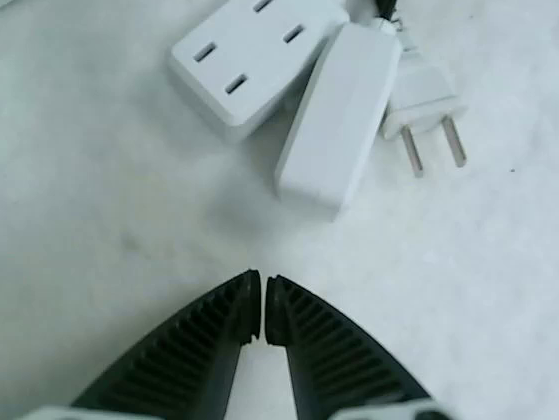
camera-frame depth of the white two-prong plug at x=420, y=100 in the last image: 13.2cm.
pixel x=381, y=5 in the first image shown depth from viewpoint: 13.7cm.
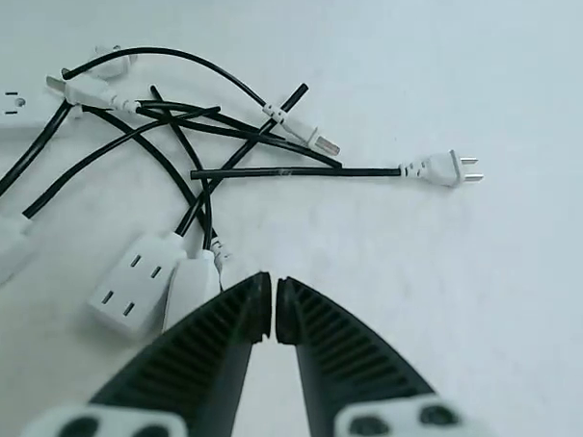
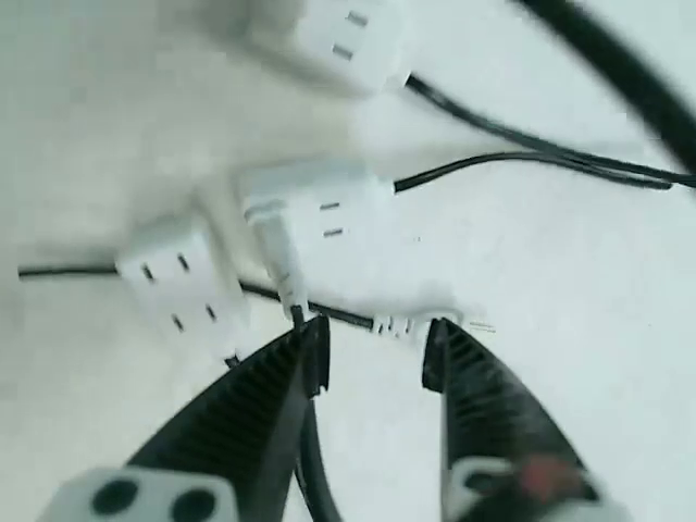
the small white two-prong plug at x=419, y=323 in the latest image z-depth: 21.3cm.
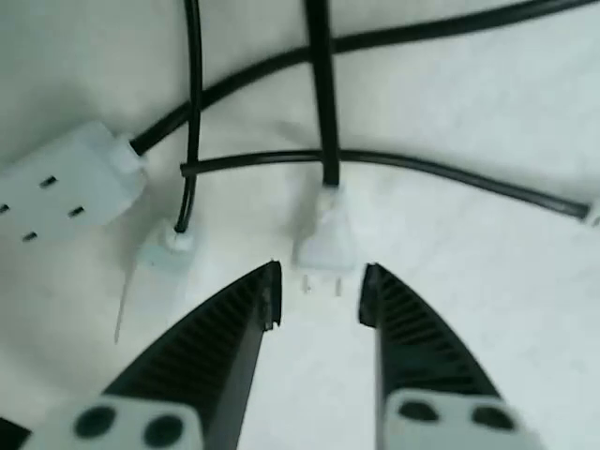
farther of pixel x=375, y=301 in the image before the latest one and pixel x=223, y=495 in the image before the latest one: Pixel x=375, y=301 in the image before the latest one.
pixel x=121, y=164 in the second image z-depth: 25.7cm.
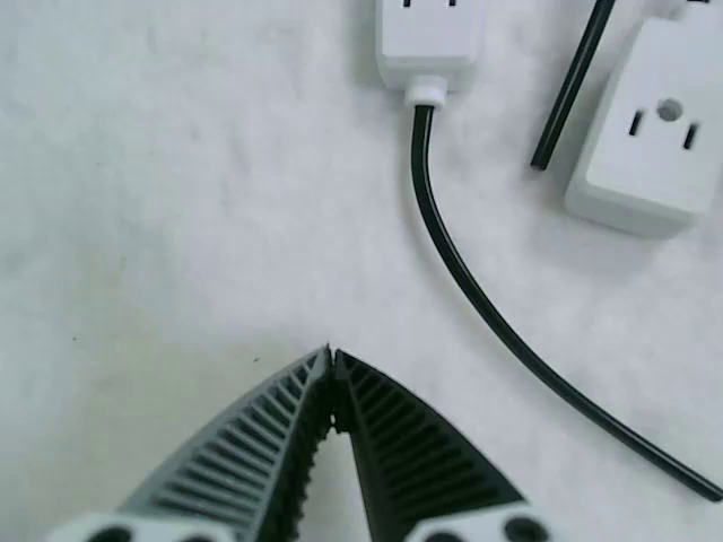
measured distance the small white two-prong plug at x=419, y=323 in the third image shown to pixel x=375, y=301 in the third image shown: 2.3cm.
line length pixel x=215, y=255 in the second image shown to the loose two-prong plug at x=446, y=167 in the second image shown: 15.3cm.
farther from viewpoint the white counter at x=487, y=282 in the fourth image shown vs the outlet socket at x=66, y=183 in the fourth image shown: The white counter.
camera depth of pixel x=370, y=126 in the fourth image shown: 13.3cm.
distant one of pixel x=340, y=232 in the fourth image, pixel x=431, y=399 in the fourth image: Pixel x=340, y=232 in the fourth image.
